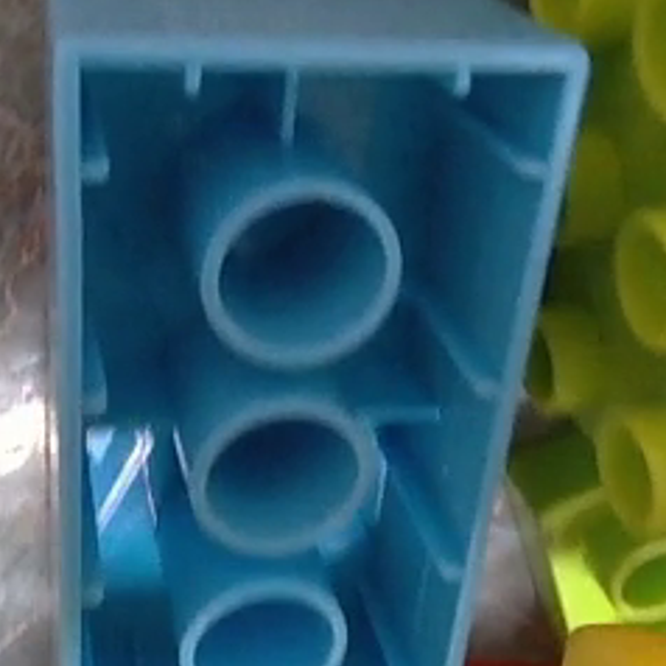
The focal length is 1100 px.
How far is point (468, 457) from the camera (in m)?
0.080
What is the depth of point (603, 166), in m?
0.081
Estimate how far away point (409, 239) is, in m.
0.086
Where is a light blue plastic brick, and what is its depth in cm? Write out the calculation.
Position in the image: (309, 166)
Opposite edges: (60, 403), (516, 399)
Size in pixels = √((516 − 60)² + (403 − 399)²) = 456 px
Actual size ≈ 3.1 cm
Depth = focal length × actual size / size in pixels = 1100 × 3.1 / 456 = 7.5 cm
